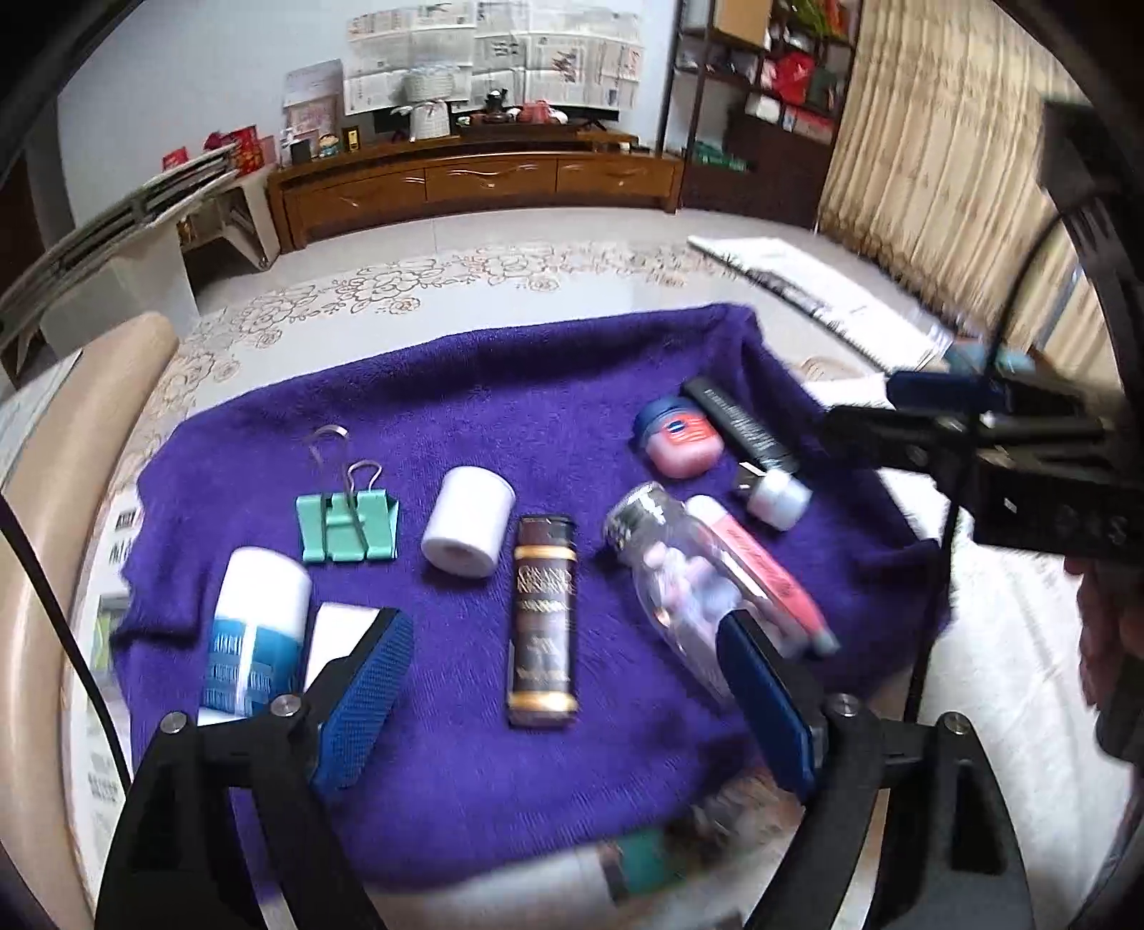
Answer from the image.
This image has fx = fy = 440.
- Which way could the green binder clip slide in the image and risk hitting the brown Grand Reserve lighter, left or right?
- Right.
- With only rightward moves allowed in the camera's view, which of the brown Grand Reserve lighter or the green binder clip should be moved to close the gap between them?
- The green binder clip.
